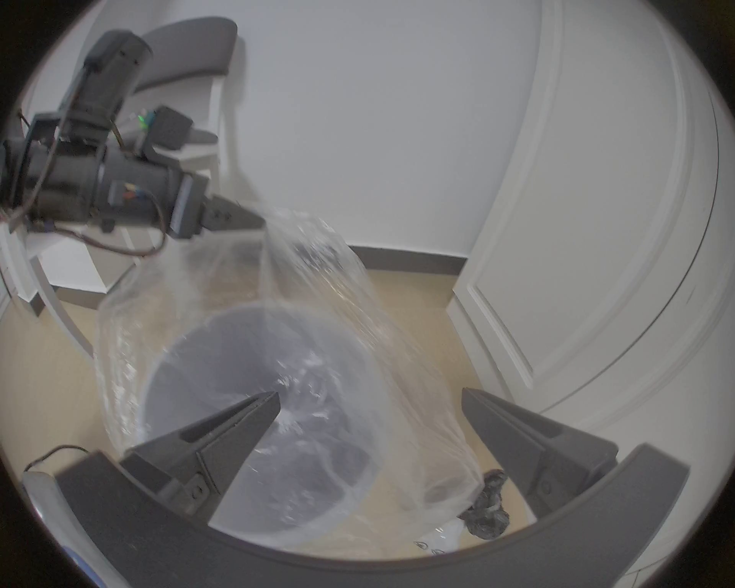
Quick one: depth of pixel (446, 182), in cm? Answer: The camera is 55.6 centimetres from pixel (446, 182).
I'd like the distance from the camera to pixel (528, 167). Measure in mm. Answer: Roughly 285 millimetres from the viewpoint.
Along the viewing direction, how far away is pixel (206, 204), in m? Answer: Close to 0.111 metres.
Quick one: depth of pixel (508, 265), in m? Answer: Looks like 0.368 metres.
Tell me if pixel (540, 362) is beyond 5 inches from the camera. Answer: Yep
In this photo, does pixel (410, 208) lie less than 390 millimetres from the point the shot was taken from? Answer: Nope
